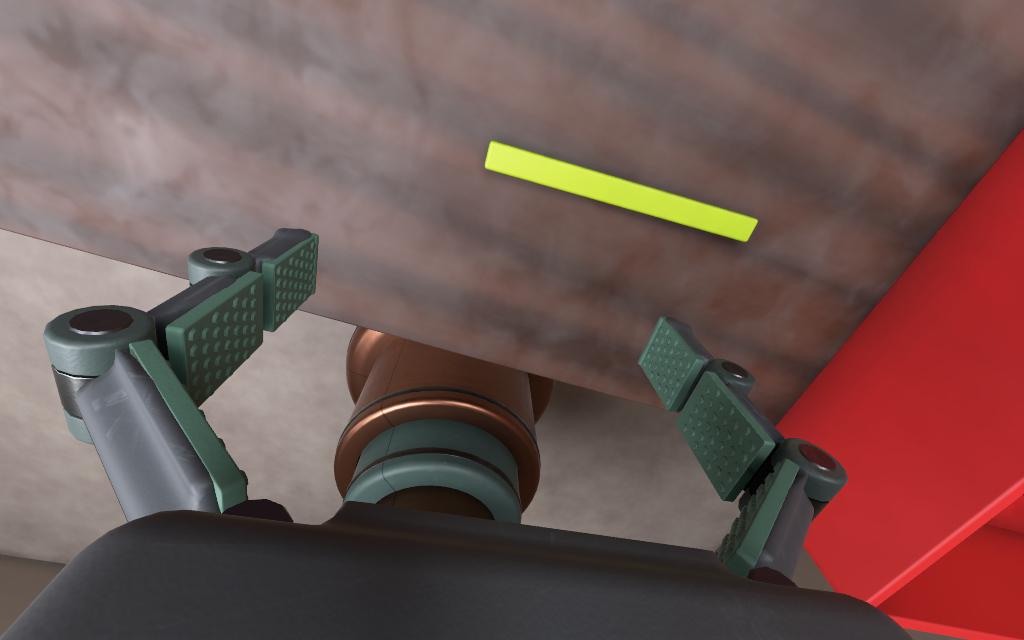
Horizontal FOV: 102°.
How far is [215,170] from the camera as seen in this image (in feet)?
0.815

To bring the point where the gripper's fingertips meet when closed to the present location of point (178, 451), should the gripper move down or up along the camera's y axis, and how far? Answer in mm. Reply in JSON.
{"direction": "down", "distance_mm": 27}

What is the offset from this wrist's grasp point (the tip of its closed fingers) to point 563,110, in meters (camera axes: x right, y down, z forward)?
(0.037, -0.115, 0.071)

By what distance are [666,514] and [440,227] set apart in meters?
1.631

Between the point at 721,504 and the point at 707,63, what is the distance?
5.533 feet

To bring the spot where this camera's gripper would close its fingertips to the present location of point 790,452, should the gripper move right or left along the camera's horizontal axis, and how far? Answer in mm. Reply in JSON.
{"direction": "right", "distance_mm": 81}

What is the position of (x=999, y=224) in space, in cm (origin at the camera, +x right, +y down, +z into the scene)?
(29.8, -5.8, 25.4)

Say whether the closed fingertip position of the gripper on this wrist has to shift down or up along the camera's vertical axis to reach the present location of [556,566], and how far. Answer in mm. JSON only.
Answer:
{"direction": "down", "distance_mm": 34}

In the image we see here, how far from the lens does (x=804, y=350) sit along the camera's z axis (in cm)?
32.8

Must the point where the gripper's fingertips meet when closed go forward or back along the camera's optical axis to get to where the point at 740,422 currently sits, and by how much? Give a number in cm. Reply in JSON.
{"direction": "back", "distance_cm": 4.9}

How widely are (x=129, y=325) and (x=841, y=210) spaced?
361mm

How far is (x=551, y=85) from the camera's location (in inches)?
9.26

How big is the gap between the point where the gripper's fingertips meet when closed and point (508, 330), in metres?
0.139

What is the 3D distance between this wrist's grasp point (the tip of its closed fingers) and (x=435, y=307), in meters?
0.135

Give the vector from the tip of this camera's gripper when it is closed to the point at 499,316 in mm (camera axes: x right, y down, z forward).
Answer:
(-2, 4, 132)

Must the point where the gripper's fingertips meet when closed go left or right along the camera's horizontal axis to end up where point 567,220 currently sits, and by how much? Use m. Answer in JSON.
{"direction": "right", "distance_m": 0.044}

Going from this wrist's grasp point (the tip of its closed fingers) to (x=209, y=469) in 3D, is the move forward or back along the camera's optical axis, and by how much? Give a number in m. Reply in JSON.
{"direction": "back", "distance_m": 0.107}

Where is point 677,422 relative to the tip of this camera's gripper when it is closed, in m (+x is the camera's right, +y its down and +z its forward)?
(0.067, 0.044, -0.020)

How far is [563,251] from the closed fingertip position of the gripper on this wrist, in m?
0.126

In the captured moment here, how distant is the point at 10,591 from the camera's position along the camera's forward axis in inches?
56.17
